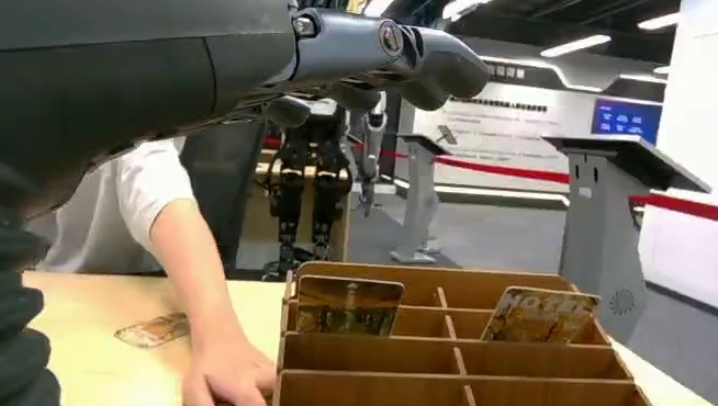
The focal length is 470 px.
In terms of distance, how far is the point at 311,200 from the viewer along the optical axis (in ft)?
7.269

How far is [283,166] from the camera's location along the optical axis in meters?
2.146

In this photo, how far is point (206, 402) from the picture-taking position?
36.1 cm

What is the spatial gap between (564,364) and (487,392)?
0.059 metres

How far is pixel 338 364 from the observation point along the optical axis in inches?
10.45

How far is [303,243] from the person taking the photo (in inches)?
90.02

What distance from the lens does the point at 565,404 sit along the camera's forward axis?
0.256 m

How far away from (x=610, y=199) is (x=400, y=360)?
1356mm

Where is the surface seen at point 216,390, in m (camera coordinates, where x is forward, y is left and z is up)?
(0.378, 0.116, -0.152)

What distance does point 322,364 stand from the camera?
0.265 metres

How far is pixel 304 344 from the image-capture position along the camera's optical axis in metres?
0.263

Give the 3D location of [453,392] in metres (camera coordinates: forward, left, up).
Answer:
(0.249, -0.051, -0.102)

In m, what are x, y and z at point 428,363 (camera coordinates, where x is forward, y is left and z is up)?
(0.270, -0.040, -0.093)

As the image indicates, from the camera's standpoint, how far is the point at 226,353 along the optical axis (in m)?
0.408
